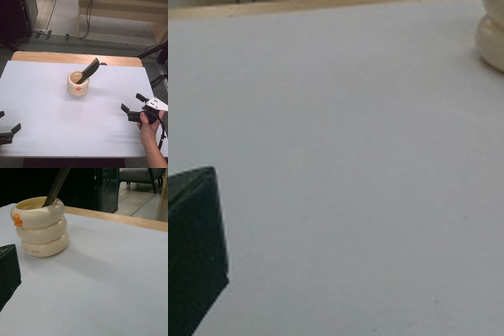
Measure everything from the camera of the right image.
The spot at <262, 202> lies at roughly twenty-two centimetres from the camera.
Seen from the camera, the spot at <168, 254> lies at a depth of eight centimetres.
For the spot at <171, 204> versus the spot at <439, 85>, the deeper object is the spot at <439, 85>.
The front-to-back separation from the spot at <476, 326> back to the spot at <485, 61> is twenty centimetres.
